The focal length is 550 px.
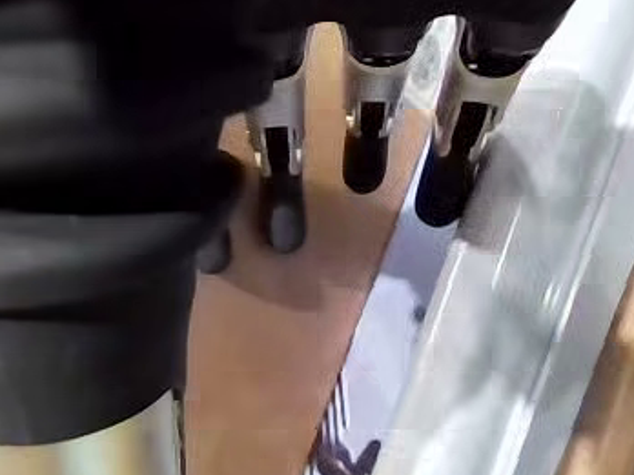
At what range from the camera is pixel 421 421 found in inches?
4.36

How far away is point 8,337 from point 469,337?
3.47 inches

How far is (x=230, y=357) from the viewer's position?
154 millimetres

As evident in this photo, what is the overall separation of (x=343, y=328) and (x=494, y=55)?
115 millimetres

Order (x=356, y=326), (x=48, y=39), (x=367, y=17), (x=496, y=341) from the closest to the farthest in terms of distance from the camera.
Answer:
(x=48, y=39)
(x=367, y=17)
(x=496, y=341)
(x=356, y=326)

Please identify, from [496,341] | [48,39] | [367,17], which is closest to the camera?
[48,39]

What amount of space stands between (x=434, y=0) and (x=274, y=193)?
0.086m

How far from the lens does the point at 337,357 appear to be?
19.4 cm

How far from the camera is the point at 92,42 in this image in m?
0.045

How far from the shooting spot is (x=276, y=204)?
0.498ft

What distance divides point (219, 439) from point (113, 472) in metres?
0.105

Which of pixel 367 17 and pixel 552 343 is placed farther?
pixel 552 343

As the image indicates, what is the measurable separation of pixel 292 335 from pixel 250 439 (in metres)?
0.036

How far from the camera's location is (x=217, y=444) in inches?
6.21

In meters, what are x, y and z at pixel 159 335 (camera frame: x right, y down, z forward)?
(-0.017, 0.011, 0.059)

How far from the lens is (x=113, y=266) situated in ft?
0.169

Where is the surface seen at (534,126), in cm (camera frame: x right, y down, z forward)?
(4.9, -2.5, 13.1)

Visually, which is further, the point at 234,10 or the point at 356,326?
the point at 356,326

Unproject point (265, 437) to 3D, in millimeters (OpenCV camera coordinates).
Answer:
(-17, 65, 174)

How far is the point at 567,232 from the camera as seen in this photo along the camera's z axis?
0.129 meters

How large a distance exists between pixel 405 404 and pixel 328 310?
75 millimetres

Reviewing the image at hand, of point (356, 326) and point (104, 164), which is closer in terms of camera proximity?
point (104, 164)

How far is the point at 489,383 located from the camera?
0.366 ft
